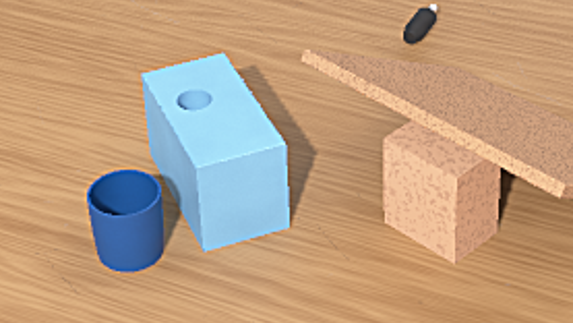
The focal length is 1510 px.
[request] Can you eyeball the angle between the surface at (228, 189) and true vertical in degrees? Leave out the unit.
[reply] 0
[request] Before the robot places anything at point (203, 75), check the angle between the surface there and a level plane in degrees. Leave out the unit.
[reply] 0
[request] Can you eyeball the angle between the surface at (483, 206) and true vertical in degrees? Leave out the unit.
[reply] 0
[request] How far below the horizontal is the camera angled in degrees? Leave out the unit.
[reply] 38
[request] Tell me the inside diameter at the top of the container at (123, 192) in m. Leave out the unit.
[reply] 0.03
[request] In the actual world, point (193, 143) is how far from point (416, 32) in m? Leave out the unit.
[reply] 0.20
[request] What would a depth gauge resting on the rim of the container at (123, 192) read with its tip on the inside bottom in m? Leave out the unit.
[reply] 0.03
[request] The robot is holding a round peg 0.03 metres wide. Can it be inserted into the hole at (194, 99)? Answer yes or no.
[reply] No.
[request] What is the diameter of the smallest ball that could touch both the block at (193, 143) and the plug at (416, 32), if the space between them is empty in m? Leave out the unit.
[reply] 0.12
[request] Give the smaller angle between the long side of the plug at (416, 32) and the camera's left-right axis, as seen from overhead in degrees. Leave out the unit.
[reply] 63
